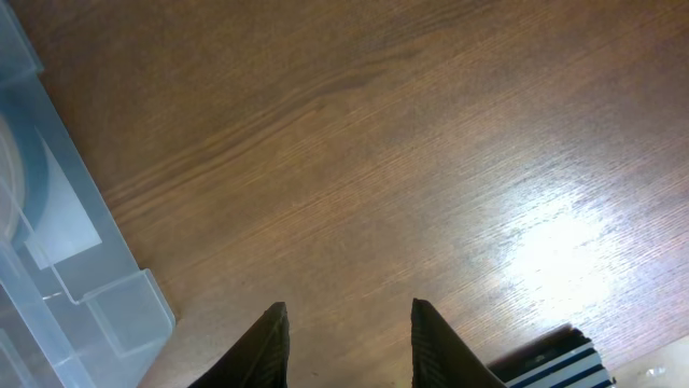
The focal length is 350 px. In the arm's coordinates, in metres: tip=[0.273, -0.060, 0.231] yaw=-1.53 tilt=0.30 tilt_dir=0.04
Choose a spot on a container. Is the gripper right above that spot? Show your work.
Container: pixel (87, 318)
Spot straight below the gripper: (342, 196)
Offset right in the picture ≈ -0.258 m
Offset up in the picture ≈ -0.126 m
Picture right, in the arm's axes = (cos(yaw), sin(yaw)) = (cos(-1.53), sin(-1.53)) = (0.041, -0.999)
Picture up, in the arm's axes = (-sin(yaw), cos(yaw)) = (0.999, 0.041)
Move = offset right × picture right + offset up × picture up = -0.258 × (0.041, -0.999) + (-0.126) × (0.999, 0.041) = (-0.136, 0.253) m
New position = tip + move = (0.273, -0.060) + (-0.136, 0.253) = (0.137, 0.193) m
Length of the move = √((-0.136)² + 0.253²) = 0.287 m
Lined up (within 0.02 m)? 0.287 ≥ 0.02, so no
